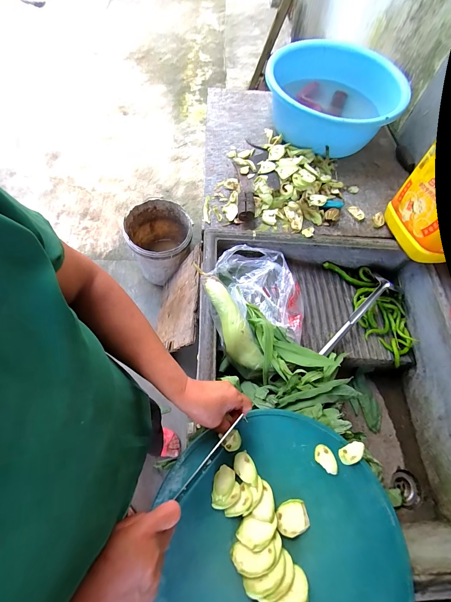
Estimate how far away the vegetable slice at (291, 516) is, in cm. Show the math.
Edges: (293, 499), (293, 538)
Physical span ≈ 5.4 cm
Apparent span = 538 − 499 = 39 px
Focal length ≈ 260 px
Depth = focal length × physical span ÷ apparent span = 260 × 5.4 ÷ 39 = 36.0 cm
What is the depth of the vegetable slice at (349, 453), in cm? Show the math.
Edges: (338, 453), (364, 453)
Physical span ≈ 4.1 cm
Apparent span = 364 − 338 = 26 px
Depth = focal length × physical span ÷ apparent span = 260 × 4.1 ÷ 26 = 41.0 cm
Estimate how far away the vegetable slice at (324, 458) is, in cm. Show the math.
Edges: (315, 448), (338, 471)
Physical span ≈ 5.0 cm
Apparent span = √((338 − 315)² + (471 − 448)²) = 33 px
Depth = focal length × physical span ÷ apparent span = 260 × 5.0 ÷ 33 = 39.4 cm
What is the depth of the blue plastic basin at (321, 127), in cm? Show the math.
Edges: (268, 89), (411, 90)
Physical span ≈ 41.5 cm
Apparent span = √((411 − 268)² + (90 − 89)²) = 143 px
Depth = focal length × physical span ÷ apparent span = 260 × 41.5 ÷ 143 = 75.5 cm
